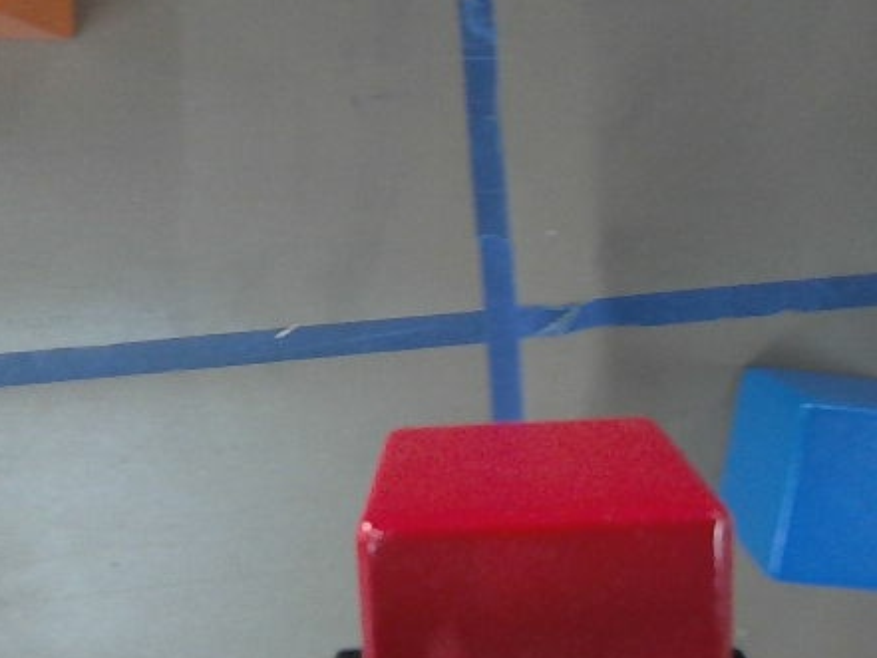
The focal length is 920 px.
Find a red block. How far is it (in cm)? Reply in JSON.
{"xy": [547, 559], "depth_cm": 12.1}
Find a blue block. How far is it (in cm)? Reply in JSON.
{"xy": [848, 480], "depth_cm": 23.7}
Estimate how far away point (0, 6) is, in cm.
21.7
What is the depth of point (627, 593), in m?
0.122
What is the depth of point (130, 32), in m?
0.258
